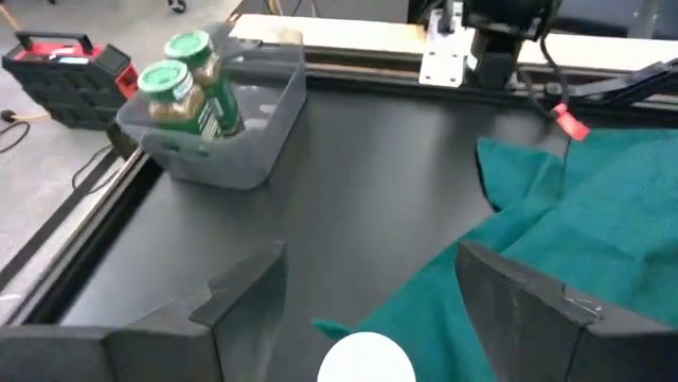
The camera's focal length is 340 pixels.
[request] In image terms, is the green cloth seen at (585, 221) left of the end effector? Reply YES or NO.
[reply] NO
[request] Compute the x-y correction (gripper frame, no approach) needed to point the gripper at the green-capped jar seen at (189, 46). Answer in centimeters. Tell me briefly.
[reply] It's 16.0 cm left and 7.7 cm up.
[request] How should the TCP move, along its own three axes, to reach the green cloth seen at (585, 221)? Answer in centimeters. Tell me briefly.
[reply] Move 16.5 cm right, 4.7 cm down and 12.8 cm forward.
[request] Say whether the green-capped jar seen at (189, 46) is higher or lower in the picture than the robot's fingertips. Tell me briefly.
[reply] In the picture, the green-capped jar seen at (189, 46) appears higher than the robot's fingertips.
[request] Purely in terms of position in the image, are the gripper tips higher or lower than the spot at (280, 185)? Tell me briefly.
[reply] In the image, the gripper tips appear lower than the spot at (280, 185).
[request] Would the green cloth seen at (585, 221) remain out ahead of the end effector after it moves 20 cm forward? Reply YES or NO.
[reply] NO
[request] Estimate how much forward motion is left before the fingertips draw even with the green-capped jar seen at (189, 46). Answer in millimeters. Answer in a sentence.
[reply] The axial distance from the jaws to the green-capped jar seen at (189, 46) is 265 mm.
